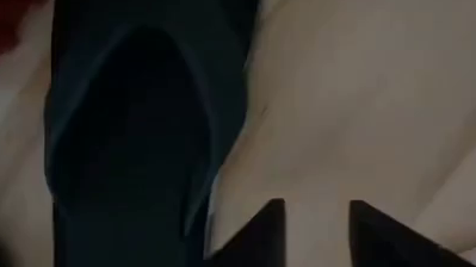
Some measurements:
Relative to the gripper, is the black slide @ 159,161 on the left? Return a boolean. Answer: true
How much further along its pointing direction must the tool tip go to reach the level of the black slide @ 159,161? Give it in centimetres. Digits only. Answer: 8
